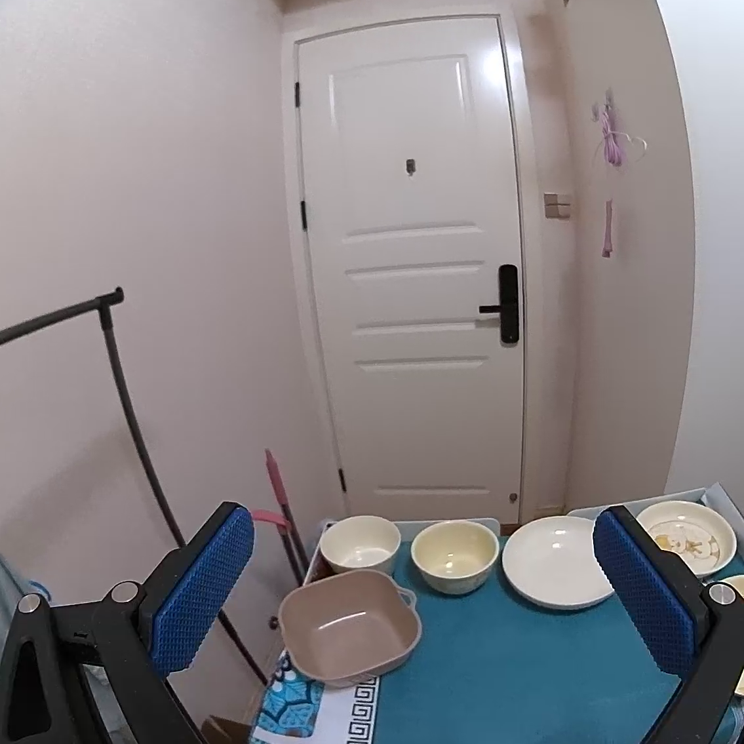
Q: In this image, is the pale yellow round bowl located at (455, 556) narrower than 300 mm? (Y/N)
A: Y.
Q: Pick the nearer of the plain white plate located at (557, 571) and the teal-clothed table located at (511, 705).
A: The teal-clothed table, I think.
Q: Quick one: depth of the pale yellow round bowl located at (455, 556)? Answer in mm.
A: The depth is 590 mm.
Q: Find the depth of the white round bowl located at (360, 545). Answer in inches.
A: It's roughly 24.2 in from the lens.
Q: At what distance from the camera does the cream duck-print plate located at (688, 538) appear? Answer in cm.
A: Somewhere near 52.4 cm.
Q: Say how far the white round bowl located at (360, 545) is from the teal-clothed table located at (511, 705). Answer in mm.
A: About 351 mm apart.
